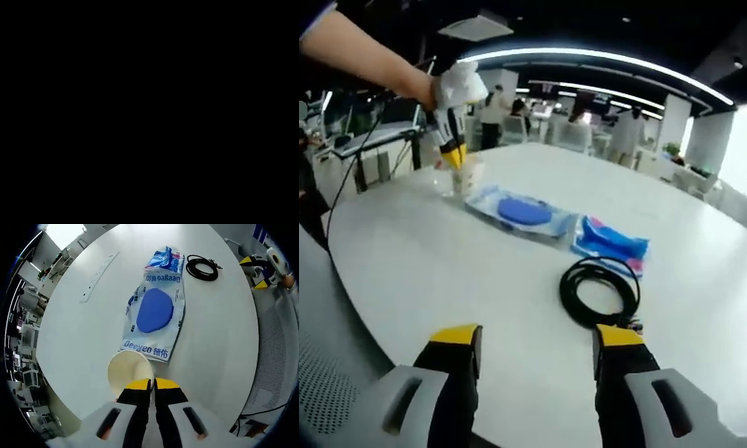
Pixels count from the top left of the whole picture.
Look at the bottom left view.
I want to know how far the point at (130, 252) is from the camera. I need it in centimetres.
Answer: 30.2 cm
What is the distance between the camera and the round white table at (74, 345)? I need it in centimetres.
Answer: 24.3 cm
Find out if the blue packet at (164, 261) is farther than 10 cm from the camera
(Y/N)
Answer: Y
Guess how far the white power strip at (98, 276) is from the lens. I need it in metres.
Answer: 0.291 m
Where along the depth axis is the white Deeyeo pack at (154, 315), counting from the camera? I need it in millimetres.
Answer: 206 mm
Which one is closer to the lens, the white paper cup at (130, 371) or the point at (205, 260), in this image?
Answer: the white paper cup at (130, 371)
